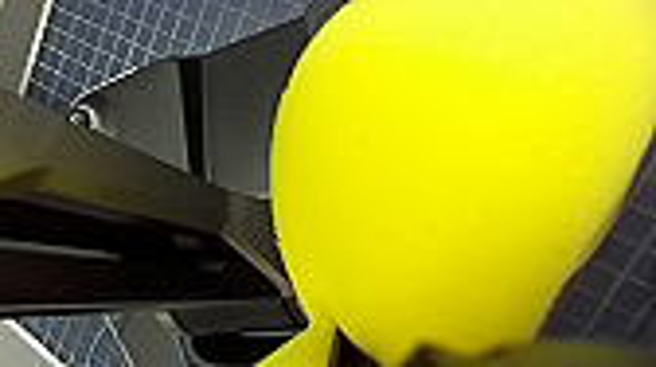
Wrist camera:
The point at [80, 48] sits 90.9 cm from the camera.
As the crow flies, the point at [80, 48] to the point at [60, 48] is 7.3 cm.
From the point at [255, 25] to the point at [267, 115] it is 38.5 cm.
